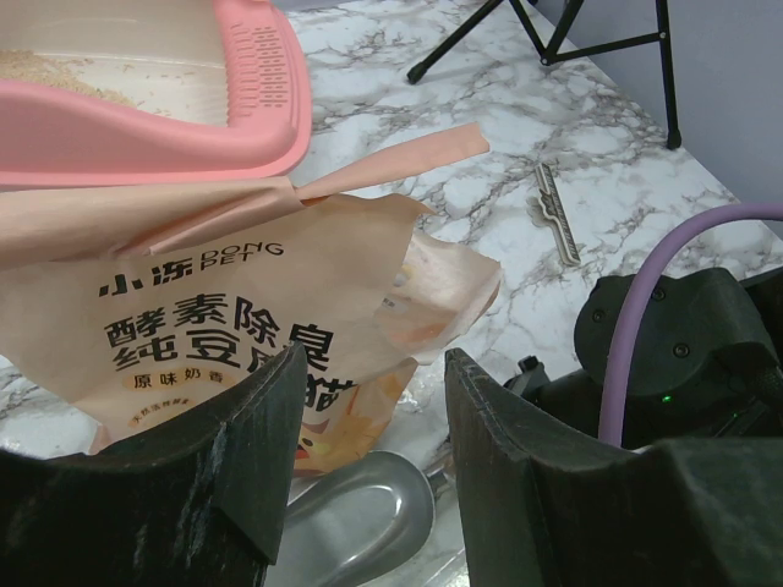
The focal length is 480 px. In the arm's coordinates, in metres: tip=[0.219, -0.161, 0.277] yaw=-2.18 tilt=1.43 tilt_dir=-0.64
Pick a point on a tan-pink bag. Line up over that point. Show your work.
Tan-pink bag: pixel (135, 335)
Where the gripper would land: (313, 493)
Offset right in the image ≈ -0.093 m
Offset up in the image ≈ 0.032 m
Image right, in the arm's axes = (cos(yaw), sin(yaw)) = (cos(-2.18), sin(-2.18)) = (-0.572, -0.820)
Image up, in the arm's axes = (-sin(yaw), cos(yaw)) = (0.820, -0.572)
Move = offset right × image right + offset up × image up = -0.093 × (-0.572, -0.820) + 0.032 × (0.820, -0.572) = (0.079, 0.058) m
New position = tip + move = (0.219, -0.161) + (0.079, 0.058) = (0.298, -0.103) m
Distance to move = √(0.079² + 0.058²) = 0.098 m
Lined up to begin with (within 0.02 m)? 0.098 ≥ 0.02, so no
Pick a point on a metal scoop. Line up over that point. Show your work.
Metal scoop: pixel (365, 519)
Where the gripper would land: (313, 493)
Offset right in the image ≈ 0.041 m
Offset up in the image ≈ -0.014 m
Image right, in the arm's axes = (cos(yaw), sin(yaw)) = (cos(-2.18), sin(-2.18)) = (-0.572, -0.820)
Image up, in the arm's axes = (-sin(yaw), cos(yaw)) = (0.820, -0.572)
Move = offset right × image right + offset up × image up = 0.041 × (-0.572, -0.820) + (-0.014) × (0.820, -0.572) = (-0.035, -0.026) m
New position = tip + move = (0.219, -0.161) + (-0.035, -0.026) = (0.184, -0.187) m
Distance to move = √((-0.035)² + (-0.026)²) = 0.044 m
Lined up to begin with (within 0.02 m)? 0.044 ≥ 0.02, so no
